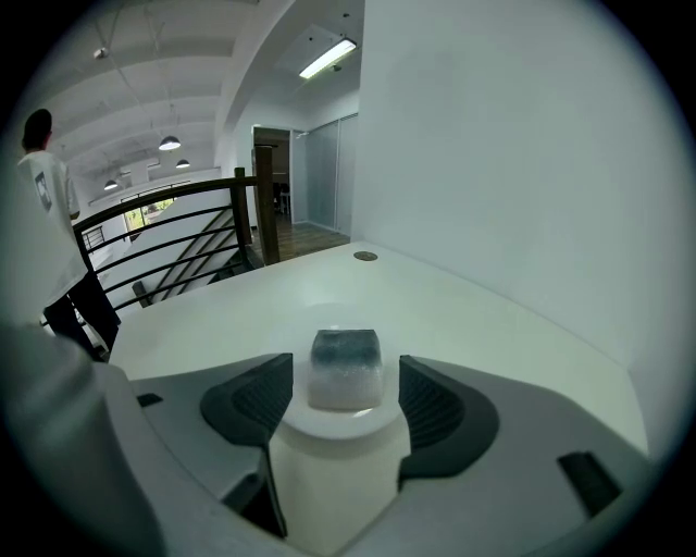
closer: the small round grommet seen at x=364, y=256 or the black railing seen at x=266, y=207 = small round grommet
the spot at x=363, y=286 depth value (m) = 0.29
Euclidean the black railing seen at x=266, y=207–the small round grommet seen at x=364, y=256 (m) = 1.42
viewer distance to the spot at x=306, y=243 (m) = 3.26
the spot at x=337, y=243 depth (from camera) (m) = 3.28
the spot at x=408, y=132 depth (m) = 0.31
